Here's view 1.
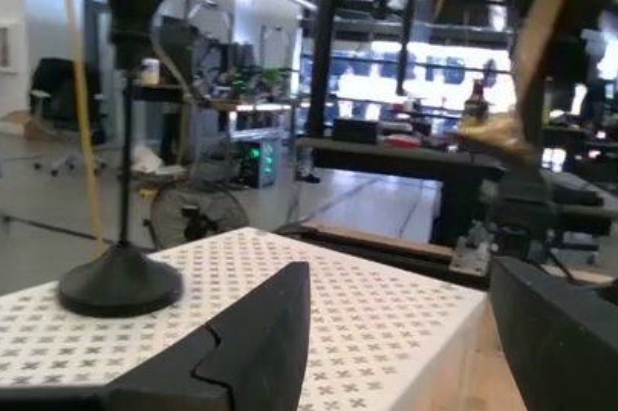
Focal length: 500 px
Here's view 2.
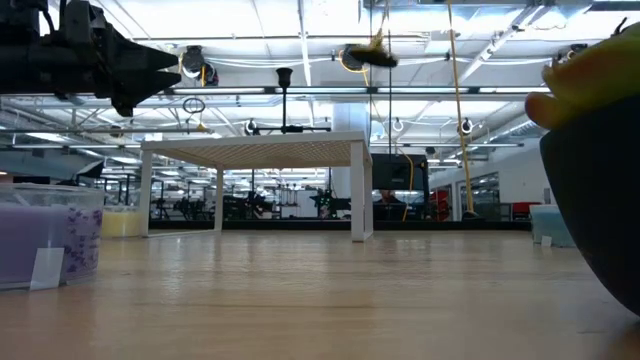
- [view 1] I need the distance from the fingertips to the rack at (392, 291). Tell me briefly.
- Approximately 22.5 cm.
